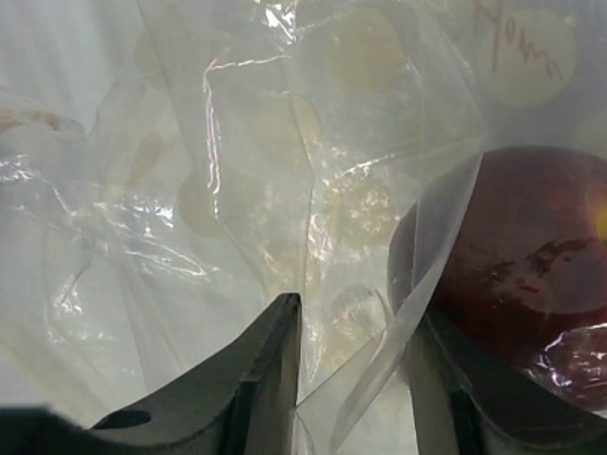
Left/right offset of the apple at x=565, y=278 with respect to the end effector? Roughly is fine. Right 6 centimeters
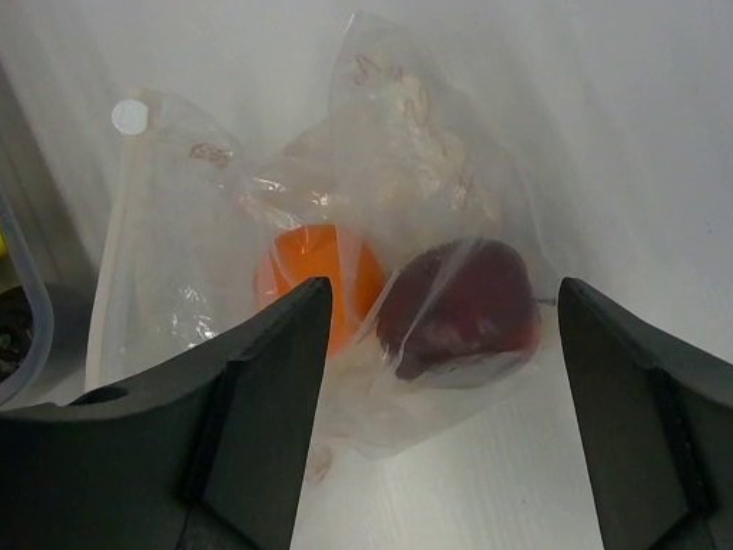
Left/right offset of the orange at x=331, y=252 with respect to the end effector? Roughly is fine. Left 6 centimeters
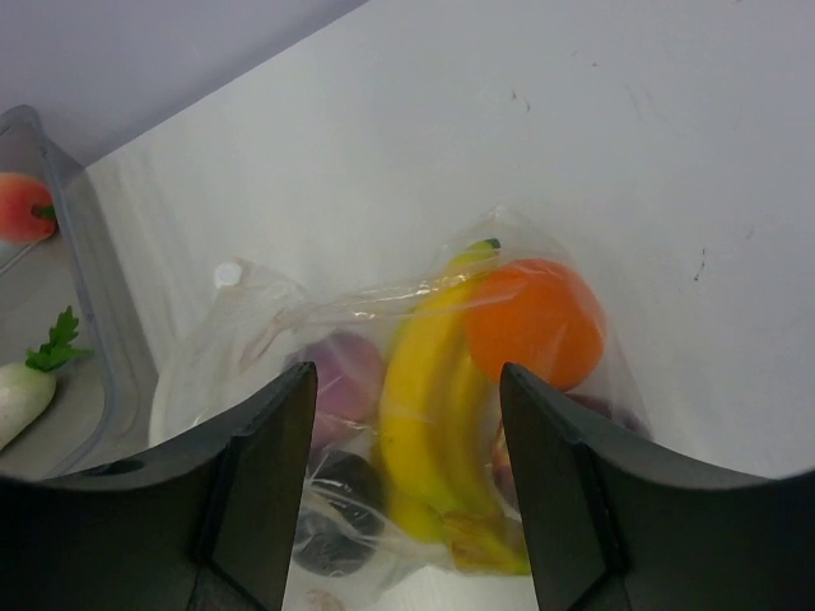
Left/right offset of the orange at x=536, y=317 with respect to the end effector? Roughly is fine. Right 7 centimeters
